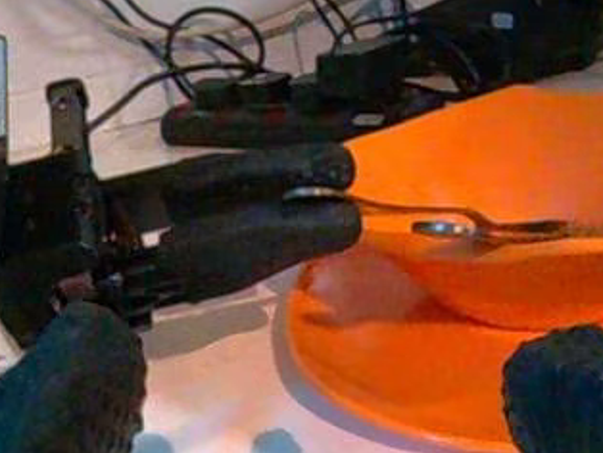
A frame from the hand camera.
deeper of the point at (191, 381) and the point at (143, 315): The point at (191, 381).
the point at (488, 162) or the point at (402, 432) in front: The point at (402, 432).
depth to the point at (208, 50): 780 mm.
